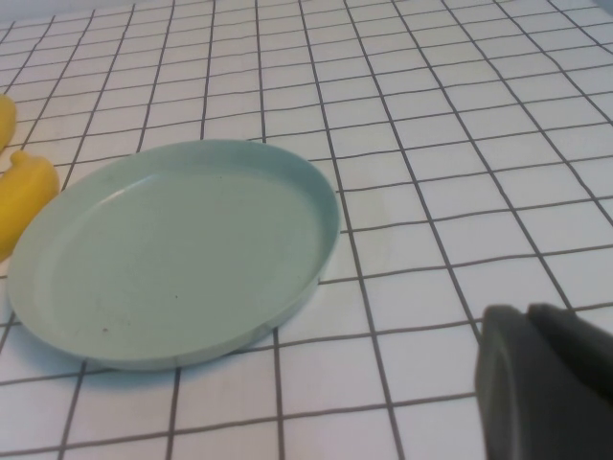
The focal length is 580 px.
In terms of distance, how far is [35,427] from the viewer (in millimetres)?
269

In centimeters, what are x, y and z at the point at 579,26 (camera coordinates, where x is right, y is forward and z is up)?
(25.0, 53.3, 19.7)

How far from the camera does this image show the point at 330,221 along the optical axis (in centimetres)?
34.2

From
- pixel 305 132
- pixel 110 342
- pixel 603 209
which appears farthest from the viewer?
pixel 305 132

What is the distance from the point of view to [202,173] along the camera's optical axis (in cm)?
40.8

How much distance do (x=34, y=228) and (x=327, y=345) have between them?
0.197 m

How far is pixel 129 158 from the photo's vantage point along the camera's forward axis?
0.405m

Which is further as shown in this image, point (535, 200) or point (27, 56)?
point (27, 56)

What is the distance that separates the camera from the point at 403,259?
0.325 metres

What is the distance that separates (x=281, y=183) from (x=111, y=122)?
0.192 metres

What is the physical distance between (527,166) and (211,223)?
207 mm

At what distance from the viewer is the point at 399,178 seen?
38.5 centimetres

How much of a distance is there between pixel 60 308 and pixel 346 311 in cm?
15.8

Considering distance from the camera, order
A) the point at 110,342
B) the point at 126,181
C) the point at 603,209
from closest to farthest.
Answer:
the point at 110,342 < the point at 603,209 < the point at 126,181

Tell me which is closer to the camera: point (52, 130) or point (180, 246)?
point (180, 246)

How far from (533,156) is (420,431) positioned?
221mm

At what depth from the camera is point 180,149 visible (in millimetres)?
412

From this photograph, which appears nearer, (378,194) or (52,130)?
(378,194)

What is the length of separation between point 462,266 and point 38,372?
0.226 m

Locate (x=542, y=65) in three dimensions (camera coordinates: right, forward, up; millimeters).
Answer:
(196, 482, 145)

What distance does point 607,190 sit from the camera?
352 mm

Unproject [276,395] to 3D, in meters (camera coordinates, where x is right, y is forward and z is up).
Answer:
(-0.013, 0.266, -0.070)

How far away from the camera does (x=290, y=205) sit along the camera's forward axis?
369 millimetres
